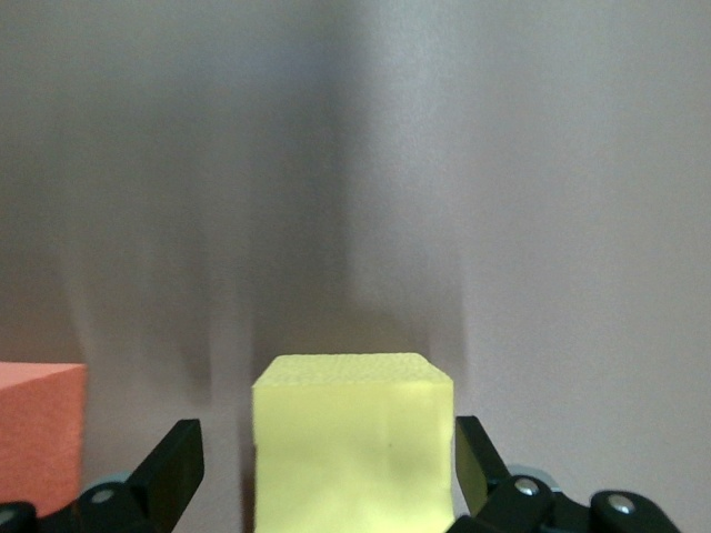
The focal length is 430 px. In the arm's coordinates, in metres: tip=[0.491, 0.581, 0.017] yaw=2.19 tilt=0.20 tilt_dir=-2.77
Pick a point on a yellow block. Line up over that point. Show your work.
Yellow block: pixel (353, 428)
Going straight down, the gripper lands at: (329, 424)
Error right in the image ≈ 0.008 m
Error up in the image ≈ 0.009 m
Image right, in the arm's axes = (cos(yaw), sin(yaw)) = (cos(2.19), sin(2.19)) = (-0.580, 0.814)
Image up, in the arm's axes = (-sin(yaw), cos(yaw)) = (-0.814, -0.580)
Move = error right × image right + error up × image up = 0.008 × (-0.580, 0.814) + 0.009 × (-0.814, -0.580) = (-0.012, 0.001) m
Goal = tip + move = (0.491, 0.581) + (-0.012, 0.001) = (0.479, 0.582) m
Length of the move = √((-0.012)² + 0.001²) = 0.012 m
Lined up already (within 0.02 m)? 0.012 < 0.02, so yes
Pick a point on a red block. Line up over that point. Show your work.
Red block: pixel (42, 394)
Going straight down, the gripper lands at: (329, 424)
Error right in the image ≈ -0.101 m
Error up in the image ≈ 0.015 m
Image right, in the arm's axes = (cos(yaw), sin(yaw)) = (cos(2.19), sin(2.19)) = (-0.580, 0.814)
Image up, in the arm's axes = (-sin(yaw), cos(yaw)) = (-0.814, -0.580)
Move = error right × image right + error up × image up = -0.101 × (-0.580, 0.814) + 0.015 × (-0.814, -0.580) = (0.046, -0.091) m
Goal = tip + move = (0.491, 0.581) + (0.046, -0.091) = (0.537, 0.490) m
Length of the move = √(0.046² + (-0.091)²) = 0.102 m
Lined up already (within 0.02 m)? 0.102 ≥ 0.02, so no
